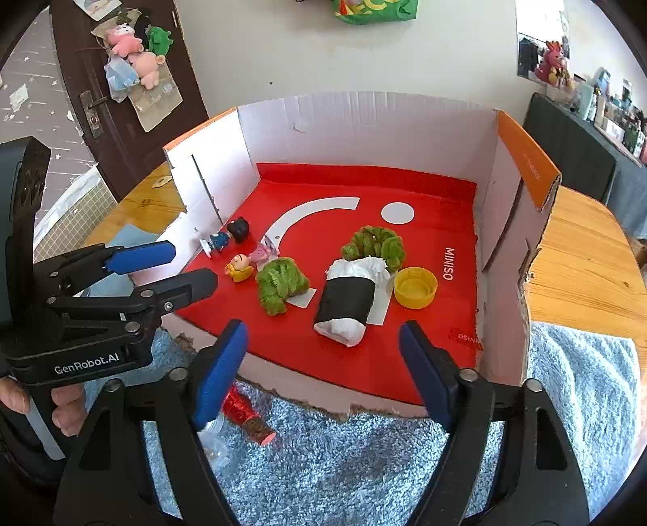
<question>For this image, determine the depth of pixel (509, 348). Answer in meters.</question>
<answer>0.095 meters or so.</answer>
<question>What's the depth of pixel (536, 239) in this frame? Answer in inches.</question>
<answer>Roughly 3.7 inches.</answer>
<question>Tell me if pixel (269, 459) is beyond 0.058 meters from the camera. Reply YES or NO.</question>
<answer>YES</answer>
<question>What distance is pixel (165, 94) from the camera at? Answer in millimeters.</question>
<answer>I'd say 965 millimeters.</answer>
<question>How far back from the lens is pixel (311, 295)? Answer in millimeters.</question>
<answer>Somewhere near 185 millimeters.</answer>
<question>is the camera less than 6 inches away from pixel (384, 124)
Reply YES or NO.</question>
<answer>NO</answer>
